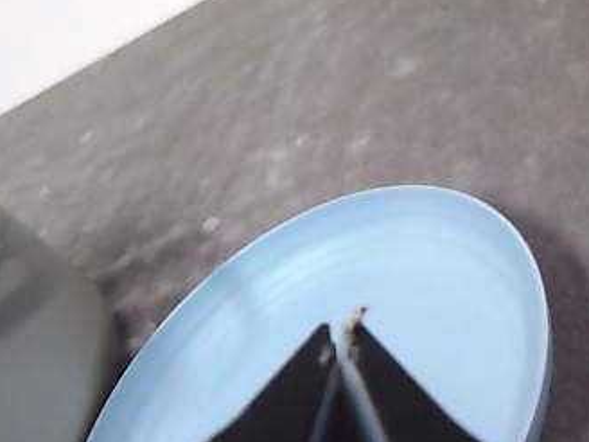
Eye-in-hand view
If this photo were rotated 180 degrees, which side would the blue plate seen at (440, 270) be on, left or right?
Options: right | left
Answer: left
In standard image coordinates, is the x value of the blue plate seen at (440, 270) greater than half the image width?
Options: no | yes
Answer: yes
